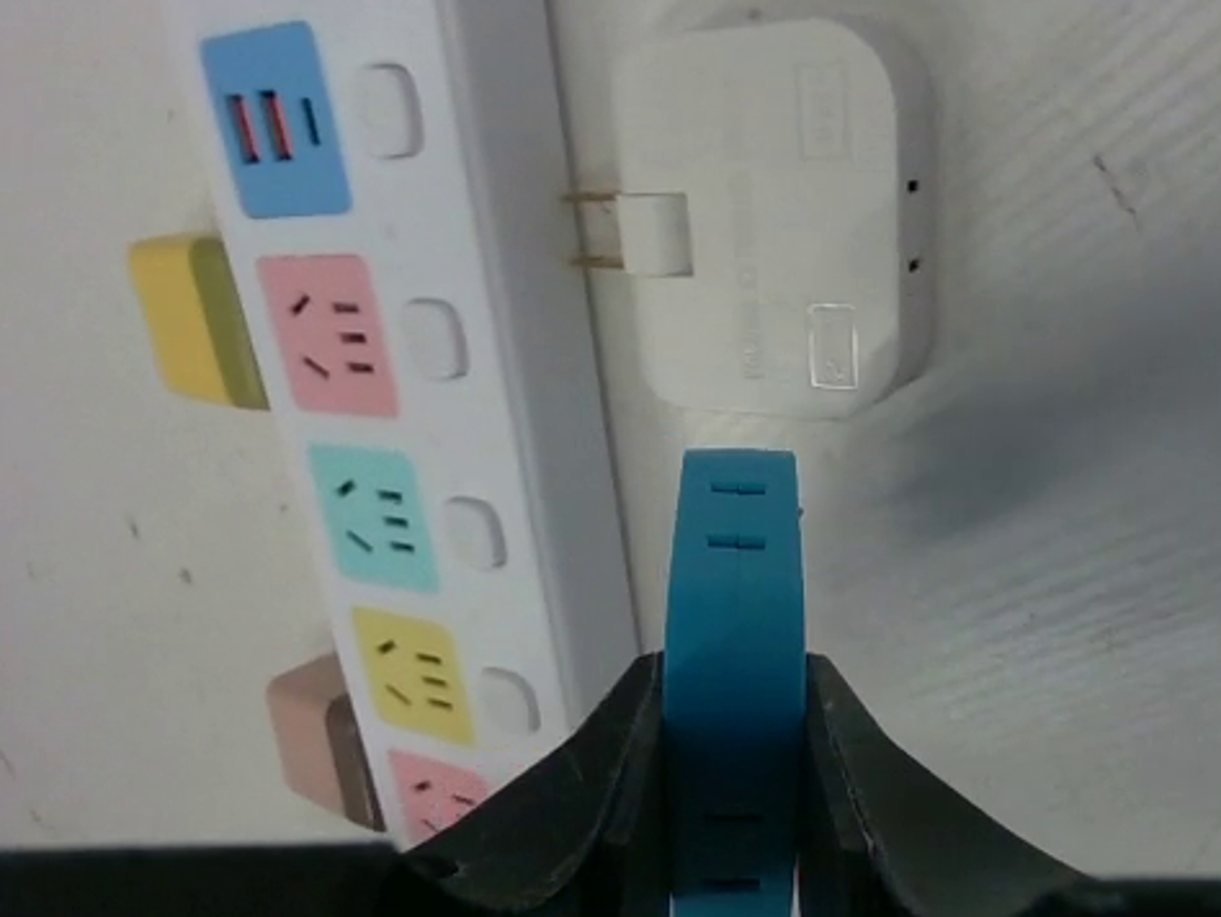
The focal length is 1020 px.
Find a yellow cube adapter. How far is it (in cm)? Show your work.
Pixel: (184, 271)
Edge pixels: (170, 235), (218, 404)
Size in the image = √((218 − 170)² + (404 − 235)²) = 176 px
True size ≈ 3.9 cm
Depth = focal length × true size ÷ size in the image = 1020 × 3.9 ÷ 176 = 22.6 cm
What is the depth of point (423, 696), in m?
0.244
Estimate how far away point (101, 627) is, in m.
0.387
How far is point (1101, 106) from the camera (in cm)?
15.2
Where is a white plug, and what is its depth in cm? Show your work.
Pixel: (771, 204)
Edge pixels: (770, 25), (780, 414)
Size in the image = √((780 − 770)² + (414 − 25)²) = 389 px
True size ≈ 6.4 cm
Depth = focal length × true size ÷ size in the image = 1020 × 6.4 ÷ 389 = 16.8 cm
